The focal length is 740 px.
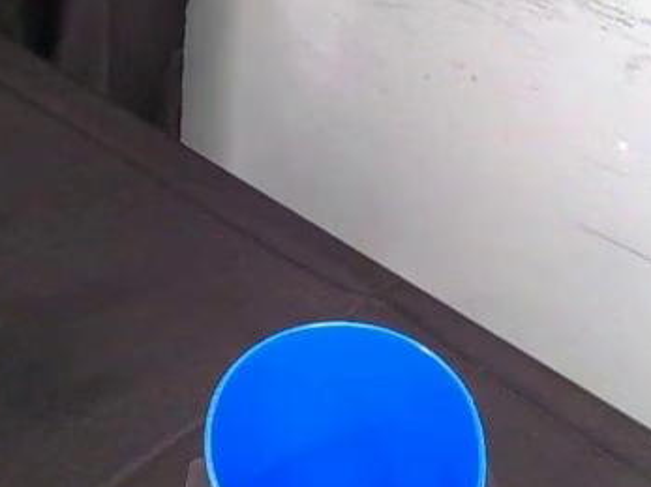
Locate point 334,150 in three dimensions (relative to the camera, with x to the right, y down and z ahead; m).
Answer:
(0.010, -0.111, 0.888)

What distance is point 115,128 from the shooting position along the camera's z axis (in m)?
0.646

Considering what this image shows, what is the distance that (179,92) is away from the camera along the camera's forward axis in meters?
0.838

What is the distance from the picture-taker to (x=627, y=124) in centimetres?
64.2

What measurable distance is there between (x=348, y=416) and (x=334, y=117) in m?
0.711

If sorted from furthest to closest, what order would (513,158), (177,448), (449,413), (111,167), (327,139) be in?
(327,139) > (513,158) > (111,167) > (177,448) > (449,413)

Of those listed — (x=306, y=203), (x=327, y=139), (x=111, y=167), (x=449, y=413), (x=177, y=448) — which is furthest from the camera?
(x=306, y=203)

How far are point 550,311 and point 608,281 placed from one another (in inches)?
2.96

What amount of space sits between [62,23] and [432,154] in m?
0.457

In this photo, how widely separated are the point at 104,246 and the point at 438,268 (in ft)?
1.432

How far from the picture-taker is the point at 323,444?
0.188 metres

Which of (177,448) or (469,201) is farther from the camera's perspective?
(469,201)

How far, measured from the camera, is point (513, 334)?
80.3 centimetres

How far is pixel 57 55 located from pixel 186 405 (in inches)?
24.26

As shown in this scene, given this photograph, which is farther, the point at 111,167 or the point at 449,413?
the point at 111,167

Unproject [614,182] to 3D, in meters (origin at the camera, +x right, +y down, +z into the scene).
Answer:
(0.256, -0.054, 0.667)

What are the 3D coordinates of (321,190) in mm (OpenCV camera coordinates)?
(-6, -67, 927)

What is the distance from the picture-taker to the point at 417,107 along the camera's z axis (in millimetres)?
784

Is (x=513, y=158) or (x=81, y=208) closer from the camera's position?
(x=81, y=208)

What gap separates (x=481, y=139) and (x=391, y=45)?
0.457ft

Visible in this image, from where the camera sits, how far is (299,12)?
33.45 inches

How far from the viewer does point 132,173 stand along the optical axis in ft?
1.942

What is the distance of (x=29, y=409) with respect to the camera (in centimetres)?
38.7
